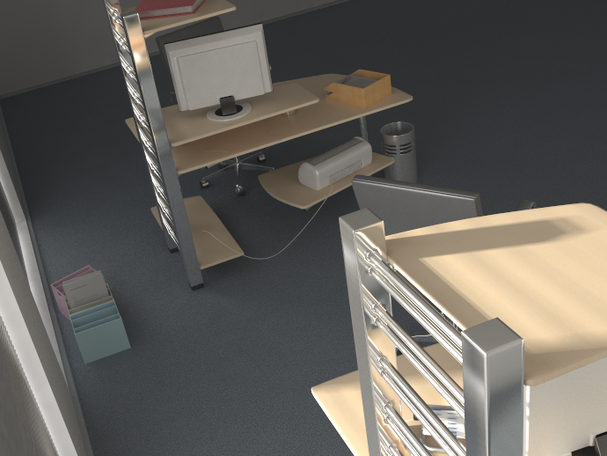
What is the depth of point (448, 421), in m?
1.909
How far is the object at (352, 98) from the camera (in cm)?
445.4
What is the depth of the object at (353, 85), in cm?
442.5
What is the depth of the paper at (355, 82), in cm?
443.5
